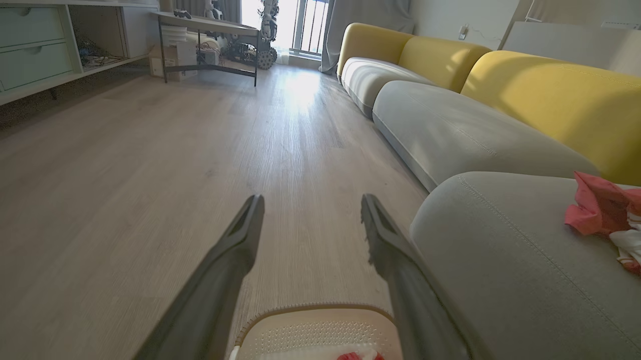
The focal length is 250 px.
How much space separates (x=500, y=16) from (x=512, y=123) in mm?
1314

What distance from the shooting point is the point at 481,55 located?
1637mm

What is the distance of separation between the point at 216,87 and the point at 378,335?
2019 mm

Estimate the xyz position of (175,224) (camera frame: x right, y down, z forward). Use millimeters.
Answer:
(-421, 154, 719)

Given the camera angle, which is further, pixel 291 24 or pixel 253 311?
pixel 291 24

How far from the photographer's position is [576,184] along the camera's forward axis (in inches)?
22.19

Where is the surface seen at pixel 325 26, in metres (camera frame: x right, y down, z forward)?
(0.090, -1.934, 3.225)

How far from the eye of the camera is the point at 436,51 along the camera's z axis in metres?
1.980

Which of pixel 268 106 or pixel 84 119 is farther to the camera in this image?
pixel 268 106

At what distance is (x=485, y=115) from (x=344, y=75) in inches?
69.46

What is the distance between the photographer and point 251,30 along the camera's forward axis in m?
1.811

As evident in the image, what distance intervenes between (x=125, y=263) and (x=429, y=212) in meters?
0.762

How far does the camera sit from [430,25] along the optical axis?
266.9 centimetres

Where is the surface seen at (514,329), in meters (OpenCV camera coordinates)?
(0.313, 0.252, 0.375)

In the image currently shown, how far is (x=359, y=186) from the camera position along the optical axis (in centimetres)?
107.1

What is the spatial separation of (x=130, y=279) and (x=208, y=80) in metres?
1.914

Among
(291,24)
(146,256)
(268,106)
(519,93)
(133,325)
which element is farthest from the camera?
(291,24)

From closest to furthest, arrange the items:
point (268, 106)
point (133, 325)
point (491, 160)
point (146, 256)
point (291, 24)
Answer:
point (133, 325)
point (146, 256)
point (491, 160)
point (268, 106)
point (291, 24)

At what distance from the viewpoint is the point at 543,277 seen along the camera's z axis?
14.13 inches

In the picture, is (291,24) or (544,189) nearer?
(544,189)

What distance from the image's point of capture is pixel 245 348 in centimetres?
36.9

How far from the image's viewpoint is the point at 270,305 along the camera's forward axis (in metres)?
0.560

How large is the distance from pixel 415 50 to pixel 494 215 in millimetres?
2304
